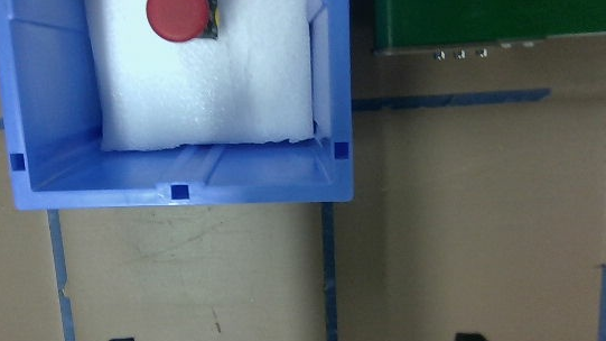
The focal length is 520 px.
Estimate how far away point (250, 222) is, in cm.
45.3
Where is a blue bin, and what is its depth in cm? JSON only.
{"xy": [59, 166], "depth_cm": 34.7}
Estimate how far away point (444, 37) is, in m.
0.345
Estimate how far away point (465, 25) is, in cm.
34.3
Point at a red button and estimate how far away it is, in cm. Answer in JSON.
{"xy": [176, 8], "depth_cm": 31.3}
